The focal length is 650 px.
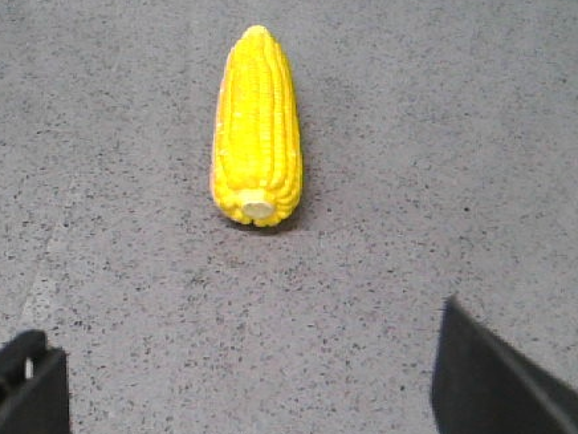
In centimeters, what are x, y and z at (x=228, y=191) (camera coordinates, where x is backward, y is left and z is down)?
(-34.8, 3.2, -1.3)

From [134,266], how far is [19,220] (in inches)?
2.88

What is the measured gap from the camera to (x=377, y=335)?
333 millimetres

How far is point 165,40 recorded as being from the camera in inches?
19.40

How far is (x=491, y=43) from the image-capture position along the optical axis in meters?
0.538

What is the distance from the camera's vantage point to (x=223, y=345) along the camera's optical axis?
0.318m

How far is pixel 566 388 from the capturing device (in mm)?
93

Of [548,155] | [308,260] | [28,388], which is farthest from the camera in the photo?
[548,155]

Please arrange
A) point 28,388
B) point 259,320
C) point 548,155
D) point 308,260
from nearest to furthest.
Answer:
1. point 28,388
2. point 259,320
3. point 308,260
4. point 548,155

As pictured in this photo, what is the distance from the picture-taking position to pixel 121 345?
12.23 inches

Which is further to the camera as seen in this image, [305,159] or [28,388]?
[305,159]

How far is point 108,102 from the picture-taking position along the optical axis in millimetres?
434

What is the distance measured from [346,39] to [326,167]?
0.509 feet

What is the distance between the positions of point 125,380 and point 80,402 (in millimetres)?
22

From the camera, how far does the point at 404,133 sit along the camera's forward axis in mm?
447

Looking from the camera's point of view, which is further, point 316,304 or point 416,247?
point 416,247

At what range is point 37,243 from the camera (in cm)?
34.6

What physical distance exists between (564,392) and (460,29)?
50.0cm

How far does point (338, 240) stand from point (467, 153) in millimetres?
123

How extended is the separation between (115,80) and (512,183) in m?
0.274

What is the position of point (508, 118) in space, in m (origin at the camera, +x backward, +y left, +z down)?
(-0.470, -0.152, -0.069)

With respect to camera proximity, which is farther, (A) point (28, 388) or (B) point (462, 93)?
(B) point (462, 93)

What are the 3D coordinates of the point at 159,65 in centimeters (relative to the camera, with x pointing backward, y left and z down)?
(-46.9, 9.5, -11.1)
